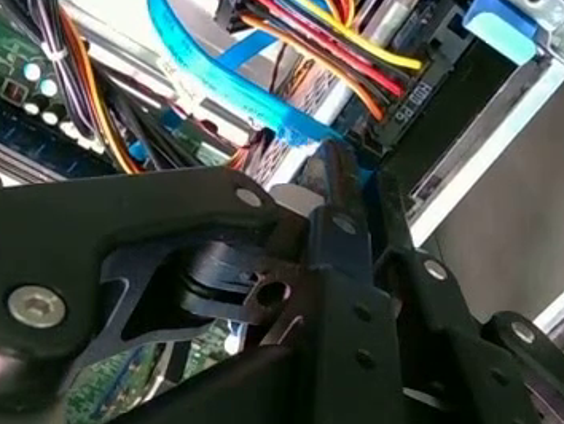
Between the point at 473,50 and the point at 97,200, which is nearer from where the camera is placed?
the point at 97,200

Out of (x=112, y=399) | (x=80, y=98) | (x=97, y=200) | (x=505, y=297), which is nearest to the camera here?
(x=97, y=200)

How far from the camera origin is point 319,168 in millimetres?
151

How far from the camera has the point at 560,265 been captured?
0.21 m

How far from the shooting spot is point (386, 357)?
0.09m

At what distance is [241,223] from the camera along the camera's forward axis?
11.1 cm

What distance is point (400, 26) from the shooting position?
152mm

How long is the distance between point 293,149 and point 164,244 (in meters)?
0.08

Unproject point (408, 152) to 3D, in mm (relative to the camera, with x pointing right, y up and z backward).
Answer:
(33, 15, -162)

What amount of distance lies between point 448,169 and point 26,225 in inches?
4.37

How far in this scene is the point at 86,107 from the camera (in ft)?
0.84

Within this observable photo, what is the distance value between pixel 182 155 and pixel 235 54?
4.6cm

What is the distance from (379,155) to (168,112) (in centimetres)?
12.7

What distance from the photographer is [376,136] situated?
15.3 centimetres

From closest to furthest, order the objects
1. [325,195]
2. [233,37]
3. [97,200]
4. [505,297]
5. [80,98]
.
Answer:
[97,200], [325,195], [505,297], [80,98], [233,37]

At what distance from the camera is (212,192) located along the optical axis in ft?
0.38

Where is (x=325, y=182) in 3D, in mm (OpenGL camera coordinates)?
(10, 7, -144)

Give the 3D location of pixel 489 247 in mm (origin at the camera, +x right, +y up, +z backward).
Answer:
(85, -15, -253)

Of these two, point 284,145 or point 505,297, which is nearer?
point 284,145

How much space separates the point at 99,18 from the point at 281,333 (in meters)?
0.25

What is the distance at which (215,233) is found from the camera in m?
0.11

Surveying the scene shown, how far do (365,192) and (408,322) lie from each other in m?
0.04
